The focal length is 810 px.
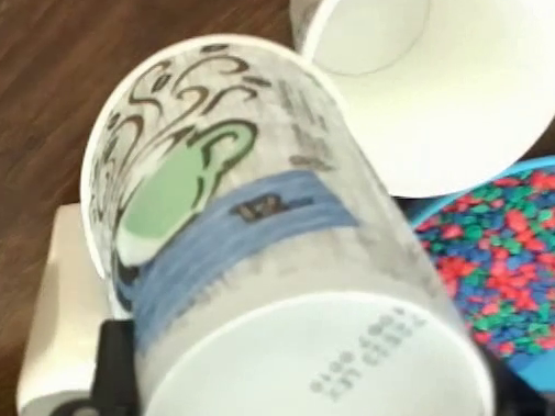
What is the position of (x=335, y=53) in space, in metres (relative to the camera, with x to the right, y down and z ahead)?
(0.025, -0.070, 0.380)

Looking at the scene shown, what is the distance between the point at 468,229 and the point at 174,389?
334 mm

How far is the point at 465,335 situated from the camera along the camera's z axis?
138mm

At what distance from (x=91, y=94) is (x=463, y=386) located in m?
0.285

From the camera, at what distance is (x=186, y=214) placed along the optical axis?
0.157 meters

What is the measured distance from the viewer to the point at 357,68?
386 mm

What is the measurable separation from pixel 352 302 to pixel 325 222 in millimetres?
20

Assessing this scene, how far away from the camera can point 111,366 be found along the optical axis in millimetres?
137

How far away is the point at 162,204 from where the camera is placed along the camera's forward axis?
0.538ft

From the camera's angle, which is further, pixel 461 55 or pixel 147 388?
pixel 461 55

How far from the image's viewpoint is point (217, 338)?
12.8cm

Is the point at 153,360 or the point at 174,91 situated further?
the point at 174,91

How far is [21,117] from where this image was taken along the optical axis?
0.382 m

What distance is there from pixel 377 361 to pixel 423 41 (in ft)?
0.852

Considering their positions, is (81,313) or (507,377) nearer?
(507,377)

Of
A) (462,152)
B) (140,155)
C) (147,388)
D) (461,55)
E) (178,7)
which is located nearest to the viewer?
(147,388)

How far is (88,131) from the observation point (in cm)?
39.2

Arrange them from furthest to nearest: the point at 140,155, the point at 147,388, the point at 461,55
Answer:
the point at 461,55, the point at 140,155, the point at 147,388

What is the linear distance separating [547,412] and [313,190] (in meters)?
0.055

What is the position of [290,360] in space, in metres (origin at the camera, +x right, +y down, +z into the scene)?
(0.002, 0.026, 0.136)

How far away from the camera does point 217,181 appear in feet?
0.526

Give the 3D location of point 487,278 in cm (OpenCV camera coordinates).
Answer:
(11.0, 3.9, 45.8)

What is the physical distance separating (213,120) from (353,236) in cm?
5.4
